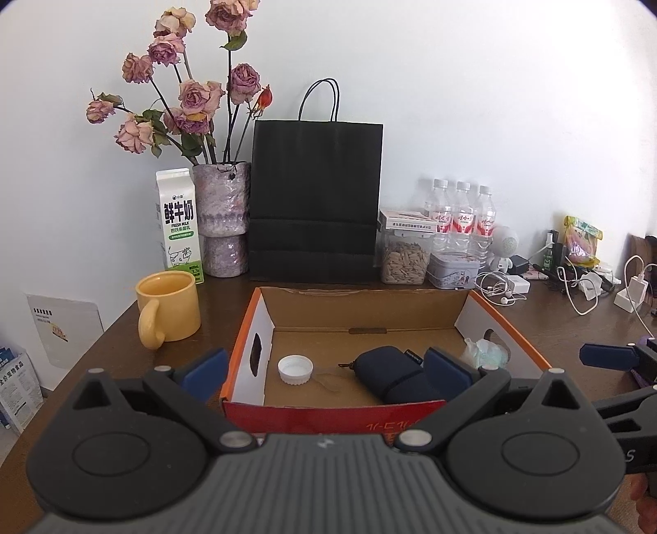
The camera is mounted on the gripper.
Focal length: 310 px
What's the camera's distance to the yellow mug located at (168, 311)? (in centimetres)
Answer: It's about 37.9cm away.
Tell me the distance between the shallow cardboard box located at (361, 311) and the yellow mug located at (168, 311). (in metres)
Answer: Somewhere around 0.276m.
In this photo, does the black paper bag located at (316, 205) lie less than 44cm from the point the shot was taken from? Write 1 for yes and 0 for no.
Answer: 0
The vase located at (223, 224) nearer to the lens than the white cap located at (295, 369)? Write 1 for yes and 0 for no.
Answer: 0
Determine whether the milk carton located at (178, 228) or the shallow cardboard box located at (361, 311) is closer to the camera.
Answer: The shallow cardboard box.
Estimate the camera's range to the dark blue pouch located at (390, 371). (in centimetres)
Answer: About 32.3cm.
